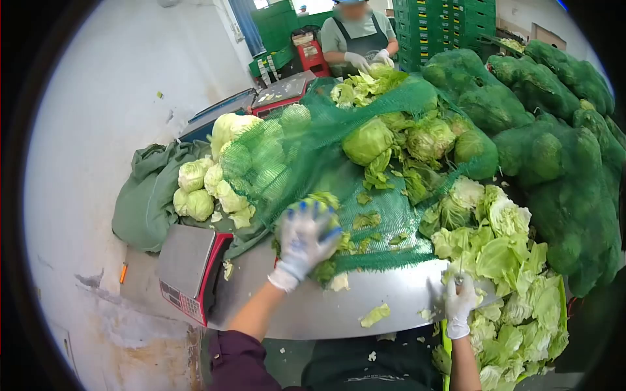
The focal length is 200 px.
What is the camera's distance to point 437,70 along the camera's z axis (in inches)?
30.46

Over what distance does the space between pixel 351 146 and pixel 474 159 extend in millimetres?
375

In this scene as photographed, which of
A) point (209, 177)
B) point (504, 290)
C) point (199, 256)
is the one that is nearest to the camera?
point (504, 290)

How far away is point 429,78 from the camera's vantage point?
2.784 ft

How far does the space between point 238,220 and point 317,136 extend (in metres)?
0.371

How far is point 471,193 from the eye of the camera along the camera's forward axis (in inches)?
20.43

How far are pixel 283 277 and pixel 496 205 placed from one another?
1.929ft

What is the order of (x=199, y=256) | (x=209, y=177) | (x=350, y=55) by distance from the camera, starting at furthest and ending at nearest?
(x=350, y=55)
(x=209, y=177)
(x=199, y=256)

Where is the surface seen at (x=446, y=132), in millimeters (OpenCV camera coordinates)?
(368, -232, 528)

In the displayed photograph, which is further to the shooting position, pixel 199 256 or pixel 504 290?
pixel 199 256

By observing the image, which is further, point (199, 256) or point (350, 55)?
point (350, 55)

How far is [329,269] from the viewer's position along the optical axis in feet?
1.581

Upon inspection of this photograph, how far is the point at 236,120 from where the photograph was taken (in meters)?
0.643

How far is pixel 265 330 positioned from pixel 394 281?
1.088 feet

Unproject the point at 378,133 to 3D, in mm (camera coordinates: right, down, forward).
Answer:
(143, -217, 561)

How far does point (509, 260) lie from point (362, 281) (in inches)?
16.76

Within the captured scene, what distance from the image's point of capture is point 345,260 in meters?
0.502

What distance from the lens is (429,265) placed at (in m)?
0.470

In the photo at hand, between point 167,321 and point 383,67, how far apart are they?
90.27 inches

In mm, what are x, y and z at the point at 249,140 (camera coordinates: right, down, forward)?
(-283, -230, 633)

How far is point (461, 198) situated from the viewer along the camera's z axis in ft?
1.664

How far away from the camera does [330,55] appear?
3.195 ft

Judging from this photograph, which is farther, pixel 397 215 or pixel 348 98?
pixel 348 98
